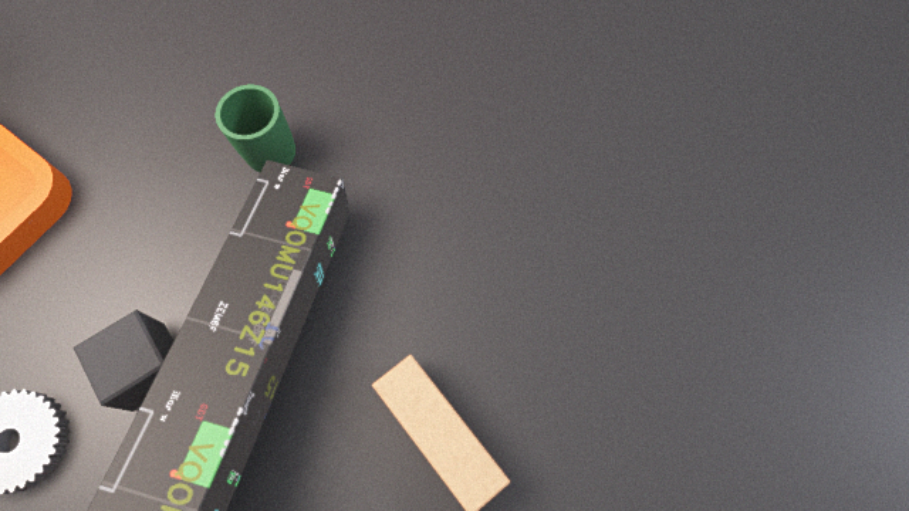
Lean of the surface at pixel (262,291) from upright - 81 deg
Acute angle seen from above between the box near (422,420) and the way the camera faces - 38 deg
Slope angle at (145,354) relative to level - 1 deg
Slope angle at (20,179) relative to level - 0 deg
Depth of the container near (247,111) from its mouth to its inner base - 38 mm
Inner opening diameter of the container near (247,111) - 27 mm
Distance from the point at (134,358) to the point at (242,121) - 133 mm
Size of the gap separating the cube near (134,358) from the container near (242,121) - 92 mm
